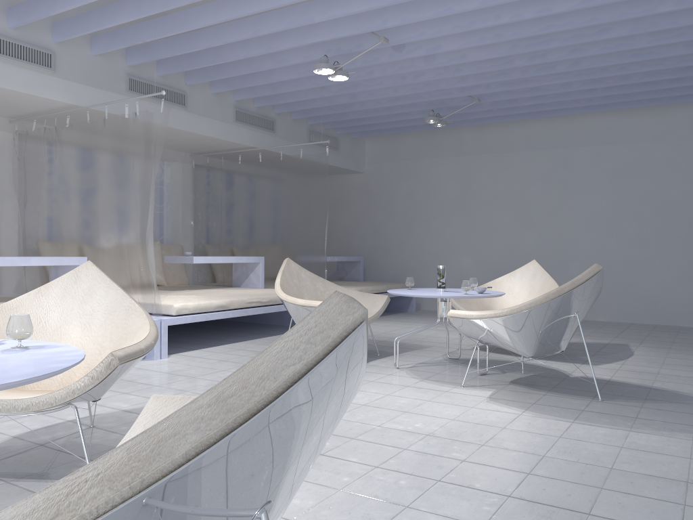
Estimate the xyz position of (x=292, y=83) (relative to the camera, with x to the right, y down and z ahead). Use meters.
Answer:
(-0.55, -1.80, 6.13)

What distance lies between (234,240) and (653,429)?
513 cm

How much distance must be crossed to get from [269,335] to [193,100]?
8.14 ft

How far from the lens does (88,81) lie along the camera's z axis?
5.05 m

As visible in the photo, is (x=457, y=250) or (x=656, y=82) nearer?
(x=656, y=82)

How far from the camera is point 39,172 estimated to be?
5283 millimetres

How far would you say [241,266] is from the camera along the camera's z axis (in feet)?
22.3

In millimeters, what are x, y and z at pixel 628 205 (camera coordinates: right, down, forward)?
(3353, -648, 7139)

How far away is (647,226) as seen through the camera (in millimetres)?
7032

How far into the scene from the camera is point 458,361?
446 cm

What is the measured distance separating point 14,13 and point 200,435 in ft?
16.0

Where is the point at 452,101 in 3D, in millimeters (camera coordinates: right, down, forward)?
(1183, -1766, 6706)

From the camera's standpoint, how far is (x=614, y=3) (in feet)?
13.8

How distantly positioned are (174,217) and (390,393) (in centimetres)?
472

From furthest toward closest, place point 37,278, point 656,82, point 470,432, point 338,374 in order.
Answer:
1. point 656,82
2. point 37,278
3. point 470,432
4. point 338,374

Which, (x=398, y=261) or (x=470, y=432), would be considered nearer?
(x=470, y=432)

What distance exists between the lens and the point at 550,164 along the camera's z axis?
7.61m

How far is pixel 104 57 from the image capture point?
17.0ft

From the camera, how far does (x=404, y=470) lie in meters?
2.23

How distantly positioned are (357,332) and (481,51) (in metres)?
4.88

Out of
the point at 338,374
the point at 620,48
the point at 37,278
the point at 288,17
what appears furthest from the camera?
the point at 37,278

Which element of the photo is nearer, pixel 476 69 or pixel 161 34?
pixel 161 34

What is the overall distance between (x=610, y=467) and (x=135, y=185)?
12.3 feet
